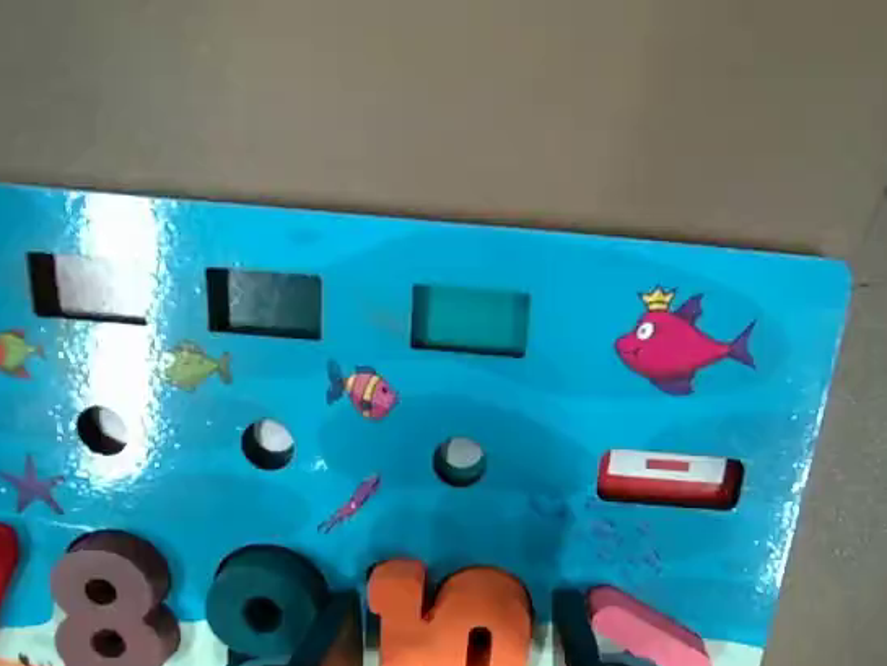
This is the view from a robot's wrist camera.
Plotting raw top-origin pixel (x, y) centers on a standard y-up chart, which point sits nearer the chart's top, the pink block at [625, 619] or the printed pink fish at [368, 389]?
=> the pink block
From the camera's view, which side of the pink block at [625, 619], right or left, is nearer to the gripper?
=> left
Which half of the picture would contain the pink block at [625, 619], right or left, after a flip that keeps the top and bottom edges where they are?
=> left
